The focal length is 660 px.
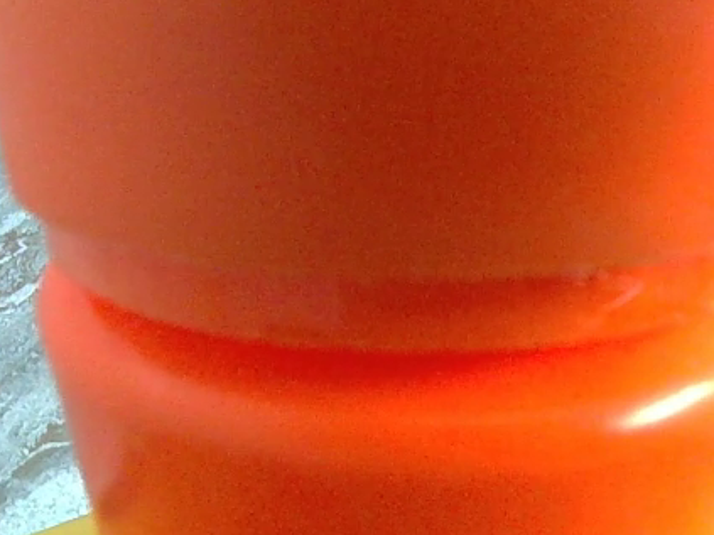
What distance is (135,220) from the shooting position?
4.7cm

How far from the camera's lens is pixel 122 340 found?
0.052 m

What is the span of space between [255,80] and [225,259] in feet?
0.040

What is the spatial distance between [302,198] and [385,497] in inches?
0.81

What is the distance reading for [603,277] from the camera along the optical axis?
4.3 centimetres

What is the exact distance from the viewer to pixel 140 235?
0.047 metres

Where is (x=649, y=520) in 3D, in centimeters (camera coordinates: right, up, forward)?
(2.1, -1.8, 4.6)

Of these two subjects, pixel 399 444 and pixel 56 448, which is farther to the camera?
pixel 56 448

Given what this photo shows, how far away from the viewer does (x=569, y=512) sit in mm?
44

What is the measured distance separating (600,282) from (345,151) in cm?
1.9

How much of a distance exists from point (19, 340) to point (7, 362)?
12 mm

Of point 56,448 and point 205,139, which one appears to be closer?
point 205,139

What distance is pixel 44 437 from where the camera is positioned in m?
0.309

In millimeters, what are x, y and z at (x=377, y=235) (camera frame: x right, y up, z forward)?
(1, 2, 42)

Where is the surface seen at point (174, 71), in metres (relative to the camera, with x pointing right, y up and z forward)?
(-0.011, 0.012, 0.041)

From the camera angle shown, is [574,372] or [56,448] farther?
[56,448]

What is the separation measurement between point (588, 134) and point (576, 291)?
0.035 ft

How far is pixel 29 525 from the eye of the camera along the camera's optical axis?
0.287 m

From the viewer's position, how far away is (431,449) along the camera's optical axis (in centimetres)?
4.3

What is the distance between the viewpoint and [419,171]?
0.040 metres
